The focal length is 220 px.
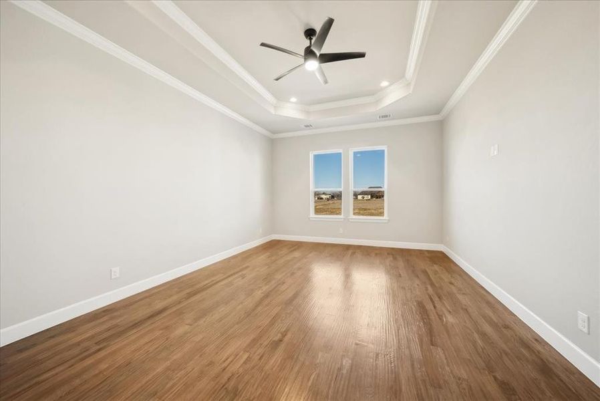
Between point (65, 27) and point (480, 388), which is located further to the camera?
point (65, 27)

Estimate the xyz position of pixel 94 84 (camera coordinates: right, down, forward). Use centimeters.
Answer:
(-217, -122, 236)

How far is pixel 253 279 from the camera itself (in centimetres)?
318

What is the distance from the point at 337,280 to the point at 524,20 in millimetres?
3300

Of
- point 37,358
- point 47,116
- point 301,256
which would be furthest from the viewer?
point 301,256

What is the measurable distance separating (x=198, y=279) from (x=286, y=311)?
5.34 ft

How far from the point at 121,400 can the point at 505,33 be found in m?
4.24

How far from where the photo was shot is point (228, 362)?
1564 millimetres

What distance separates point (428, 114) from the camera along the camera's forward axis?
15.3 feet

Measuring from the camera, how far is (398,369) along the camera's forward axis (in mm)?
1479

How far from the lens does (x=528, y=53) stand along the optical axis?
195 centimetres

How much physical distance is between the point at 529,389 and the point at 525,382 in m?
0.06

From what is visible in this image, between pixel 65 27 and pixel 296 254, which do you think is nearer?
pixel 65 27

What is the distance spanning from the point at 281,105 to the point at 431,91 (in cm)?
268

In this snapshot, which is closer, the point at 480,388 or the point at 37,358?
the point at 480,388

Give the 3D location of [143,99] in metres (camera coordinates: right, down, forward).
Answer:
(-1.99, -1.28, 2.85)

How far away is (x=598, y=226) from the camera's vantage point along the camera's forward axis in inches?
53.5

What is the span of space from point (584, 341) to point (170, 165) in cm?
435

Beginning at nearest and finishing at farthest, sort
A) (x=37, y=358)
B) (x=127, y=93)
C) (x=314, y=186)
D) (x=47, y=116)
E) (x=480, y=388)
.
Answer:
(x=480, y=388), (x=37, y=358), (x=47, y=116), (x=127, y=93), (x=314, y=186)

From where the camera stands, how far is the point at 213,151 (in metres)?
4.04

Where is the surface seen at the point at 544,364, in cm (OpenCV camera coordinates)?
(167, 112, 153)

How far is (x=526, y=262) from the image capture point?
2.03 metres

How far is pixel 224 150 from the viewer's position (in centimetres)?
432
